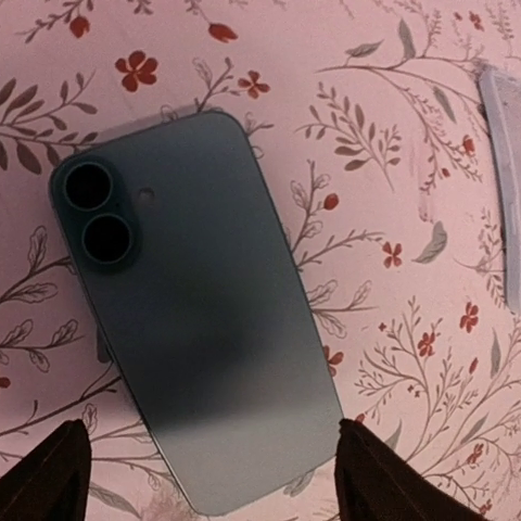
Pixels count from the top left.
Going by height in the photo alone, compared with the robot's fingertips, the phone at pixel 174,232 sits higher.
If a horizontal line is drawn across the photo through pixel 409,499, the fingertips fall above it.
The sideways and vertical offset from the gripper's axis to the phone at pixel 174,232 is 1.3cm to the left and 4.2cm up.
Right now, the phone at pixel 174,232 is 6.6cm from the gripper tips.
